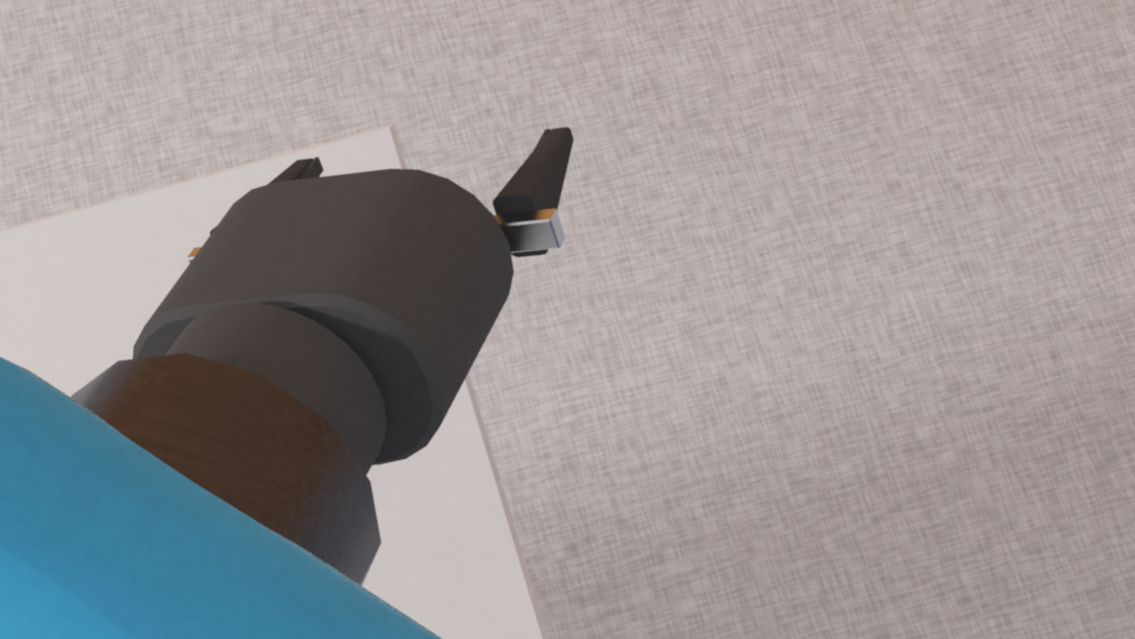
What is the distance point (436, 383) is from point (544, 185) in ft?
0.26

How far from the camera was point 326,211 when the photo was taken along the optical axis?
0.59 m

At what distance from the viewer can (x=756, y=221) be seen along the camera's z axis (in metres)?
1.60

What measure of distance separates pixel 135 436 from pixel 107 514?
0.130 ft

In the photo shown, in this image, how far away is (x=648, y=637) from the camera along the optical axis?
4.884 ft

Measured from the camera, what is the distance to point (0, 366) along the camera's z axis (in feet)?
1.61

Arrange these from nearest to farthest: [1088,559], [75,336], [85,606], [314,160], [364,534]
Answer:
[85,606], [364,534], [314,160], [75,336], [1088,559]

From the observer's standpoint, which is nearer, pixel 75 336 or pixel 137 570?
pixel 137 570

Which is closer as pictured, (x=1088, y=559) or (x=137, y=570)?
(x=137, y=570)

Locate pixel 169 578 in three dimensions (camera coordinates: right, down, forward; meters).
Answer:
(-0.076, 0.050, 0.454)

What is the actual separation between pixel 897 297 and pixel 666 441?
0.18 metres

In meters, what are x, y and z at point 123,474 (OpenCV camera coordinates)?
(-0.089, 0.031, 0.474)

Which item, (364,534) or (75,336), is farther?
(75,336)

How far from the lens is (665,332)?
1567 millimetres

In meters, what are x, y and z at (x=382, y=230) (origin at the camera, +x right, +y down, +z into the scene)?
(-0.045, -0.022, 0.577)

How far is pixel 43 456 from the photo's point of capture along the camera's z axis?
0.47 meters

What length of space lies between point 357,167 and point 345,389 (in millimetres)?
283

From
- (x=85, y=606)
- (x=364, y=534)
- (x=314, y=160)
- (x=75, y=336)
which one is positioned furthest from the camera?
(x=75, y=336)

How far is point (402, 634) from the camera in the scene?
0.47 meters

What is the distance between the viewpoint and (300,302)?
0.56 metres

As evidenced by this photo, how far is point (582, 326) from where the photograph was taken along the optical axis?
1.57 metres

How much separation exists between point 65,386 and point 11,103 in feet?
2.92
